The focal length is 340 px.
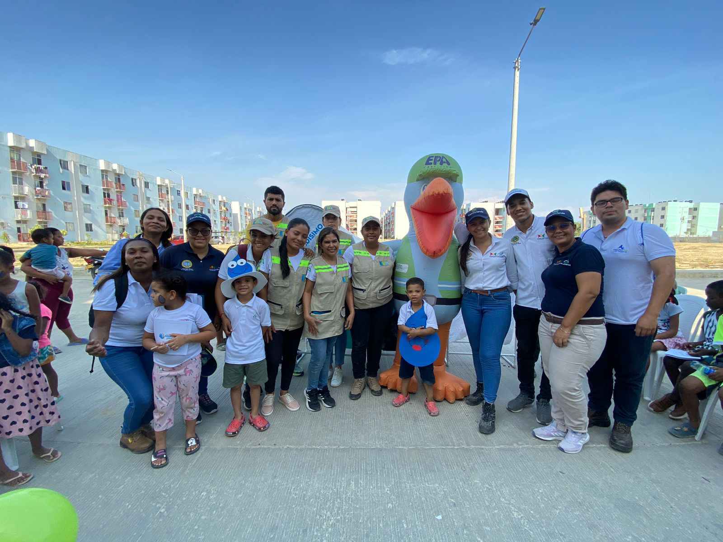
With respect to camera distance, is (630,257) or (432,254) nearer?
(630,257)

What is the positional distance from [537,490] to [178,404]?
2892mm

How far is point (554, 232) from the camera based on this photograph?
2209mm

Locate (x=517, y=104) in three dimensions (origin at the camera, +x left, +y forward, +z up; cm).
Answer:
(-338, 731, 361)

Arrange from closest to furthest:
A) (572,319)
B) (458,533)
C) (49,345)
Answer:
(458,533), (572,319), (49,345)

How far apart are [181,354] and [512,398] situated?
9.17ft

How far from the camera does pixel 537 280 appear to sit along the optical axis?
2.59m

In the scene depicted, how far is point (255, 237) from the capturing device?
2586mm

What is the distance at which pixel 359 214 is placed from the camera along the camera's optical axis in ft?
183

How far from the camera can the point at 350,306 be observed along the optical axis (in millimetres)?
2930

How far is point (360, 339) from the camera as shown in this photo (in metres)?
3.05

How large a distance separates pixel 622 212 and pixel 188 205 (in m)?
58.1

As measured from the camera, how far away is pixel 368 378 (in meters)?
3.29

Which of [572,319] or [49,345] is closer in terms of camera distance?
[572,319]

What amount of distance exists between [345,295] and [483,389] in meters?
1.40

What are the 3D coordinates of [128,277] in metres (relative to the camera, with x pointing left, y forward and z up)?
(1.51, 2.19, -0.04)

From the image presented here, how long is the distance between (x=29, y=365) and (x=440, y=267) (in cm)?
293

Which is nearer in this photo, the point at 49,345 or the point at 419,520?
the point at 419,520

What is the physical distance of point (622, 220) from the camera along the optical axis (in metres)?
2.26

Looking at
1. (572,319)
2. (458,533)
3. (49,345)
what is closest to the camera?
(458,533)

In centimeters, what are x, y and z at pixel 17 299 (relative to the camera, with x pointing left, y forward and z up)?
(206, 202, -17)

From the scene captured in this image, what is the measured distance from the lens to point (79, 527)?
1780mm

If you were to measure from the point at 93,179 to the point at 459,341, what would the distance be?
41.1 meters
